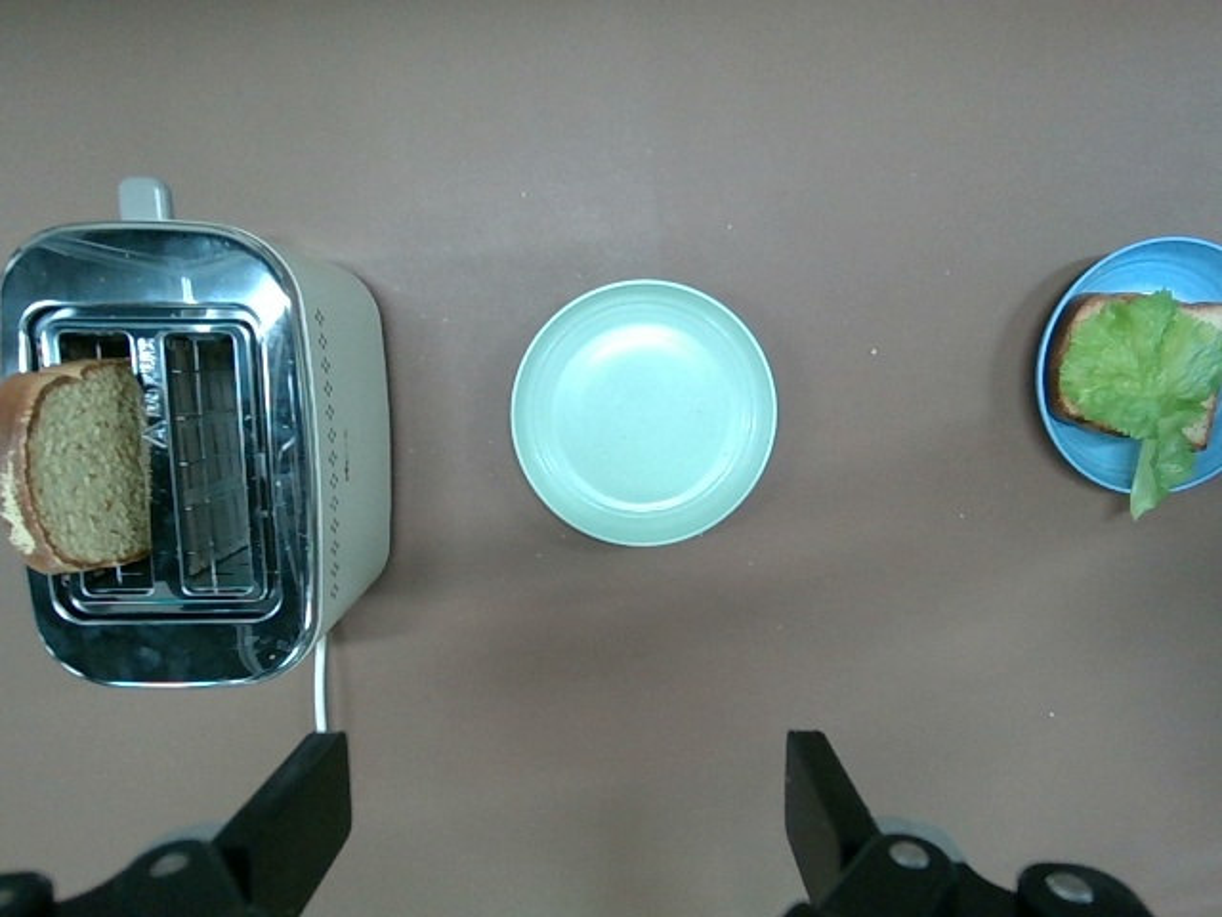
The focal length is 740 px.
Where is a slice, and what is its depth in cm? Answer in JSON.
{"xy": [86, 465], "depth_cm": 36.5}
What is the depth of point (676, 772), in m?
0.622
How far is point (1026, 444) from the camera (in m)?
0.597
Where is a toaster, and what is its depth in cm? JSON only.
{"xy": [333, 461], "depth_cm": 42.4}
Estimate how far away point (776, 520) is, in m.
0.595
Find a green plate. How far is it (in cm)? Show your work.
Pixel: (646, 413)
Opposite edges: (510, 413), (776, 413)
Size in pixels = 776 − 510 = 266 px
Physical size ≈ 20.0 cm
Depth = focal length × physical size ÷ size in pixels = 740 × 20.0 ÷ 266 = 55.6 cm
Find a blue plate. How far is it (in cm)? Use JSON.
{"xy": [1096, 453], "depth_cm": 59.0}
